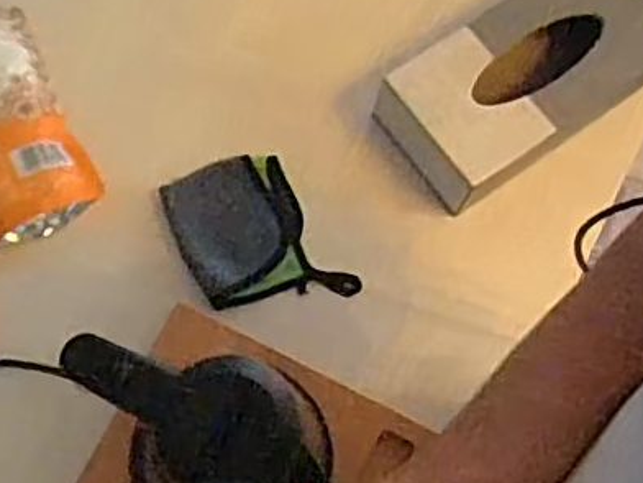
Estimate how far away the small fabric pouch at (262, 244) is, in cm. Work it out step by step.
Opposite edges: (249, 155), (345, 298)
Actual span ≈ 14.9 cm
Span in pixels = √((345 - 249)² + (298 - 155)²) = 172 px
Focal length ≈ 930 px
Distance = focal length × actual span / span in pixels = 930 × 14.9 / 172 = 80.6 cm
